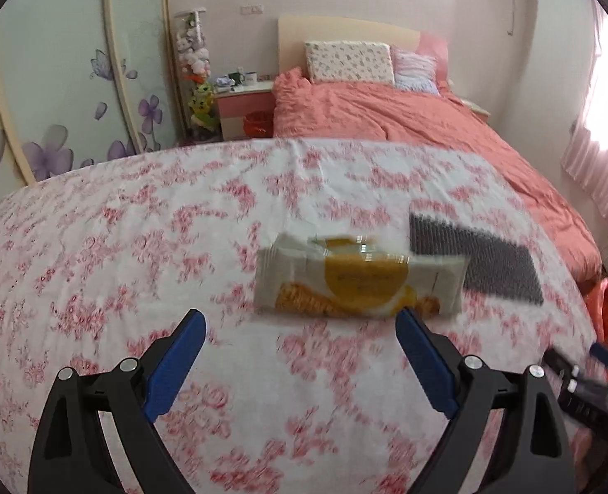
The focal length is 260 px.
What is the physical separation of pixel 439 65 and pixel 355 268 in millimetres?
2479

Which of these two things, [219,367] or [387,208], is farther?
[387,208]

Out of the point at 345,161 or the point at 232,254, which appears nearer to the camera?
the point at 232,254

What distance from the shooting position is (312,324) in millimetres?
163

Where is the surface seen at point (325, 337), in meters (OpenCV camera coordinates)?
(0.014, 0.058, 0.157)

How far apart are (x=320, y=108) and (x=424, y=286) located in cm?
122.7

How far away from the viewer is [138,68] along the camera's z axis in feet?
3.469

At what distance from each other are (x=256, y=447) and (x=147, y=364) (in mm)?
87

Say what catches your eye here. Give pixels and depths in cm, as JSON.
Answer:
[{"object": "floral tablecloth", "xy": [137, 241], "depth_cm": 20.6}]

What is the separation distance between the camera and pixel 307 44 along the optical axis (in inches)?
56.53

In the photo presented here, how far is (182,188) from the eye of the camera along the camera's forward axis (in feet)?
0.857

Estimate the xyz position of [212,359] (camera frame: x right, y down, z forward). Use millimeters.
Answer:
(-57, 71, 143)

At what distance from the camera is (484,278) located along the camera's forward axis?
0.608ft

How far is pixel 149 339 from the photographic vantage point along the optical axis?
5.78 inches

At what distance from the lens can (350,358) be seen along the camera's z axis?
0.483 feet

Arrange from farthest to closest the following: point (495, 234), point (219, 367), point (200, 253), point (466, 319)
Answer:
point (495, 234) > point (200, 253) > point (466, 319) > point (219, 367)

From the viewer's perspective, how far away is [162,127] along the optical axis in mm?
1563

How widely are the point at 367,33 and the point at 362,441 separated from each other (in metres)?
2.277
